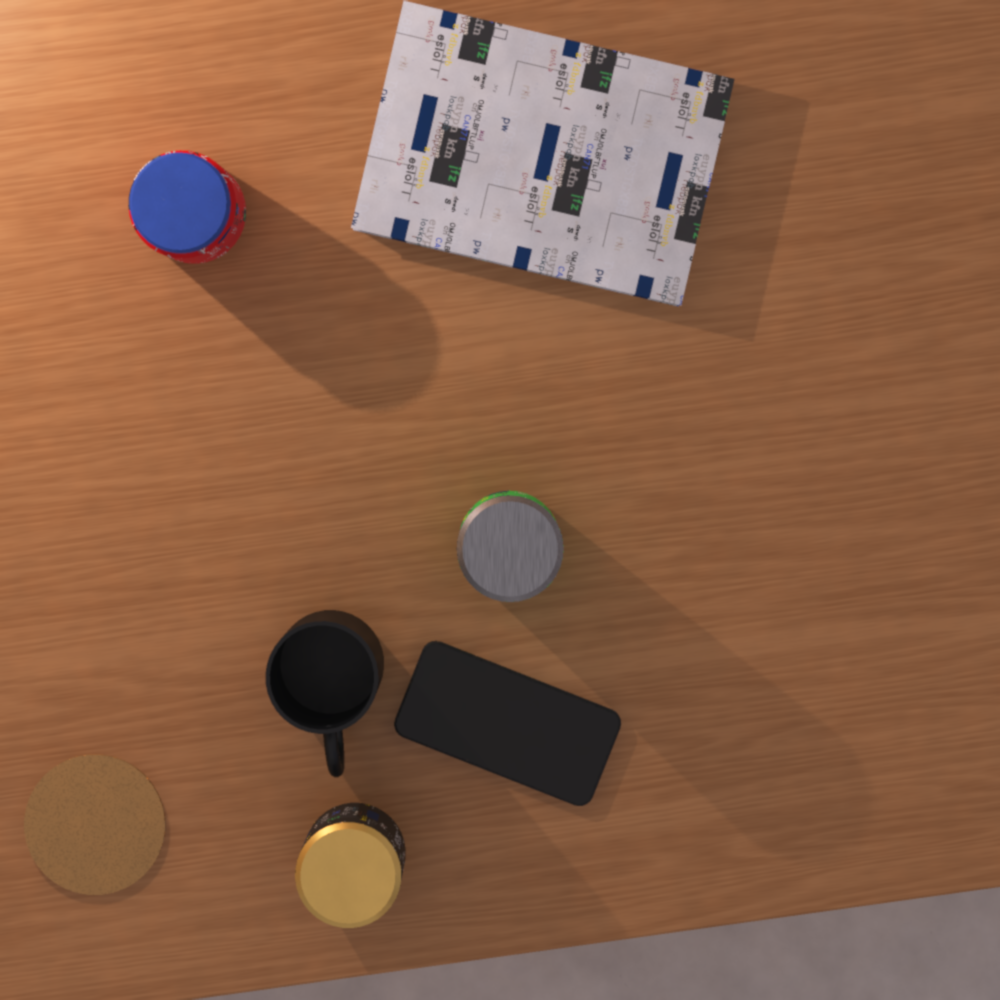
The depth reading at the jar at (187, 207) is 207 centimetres.
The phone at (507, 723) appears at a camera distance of 218 centimetres.
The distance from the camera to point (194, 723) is 219 centimetres.
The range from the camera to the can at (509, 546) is 208 centimetres.
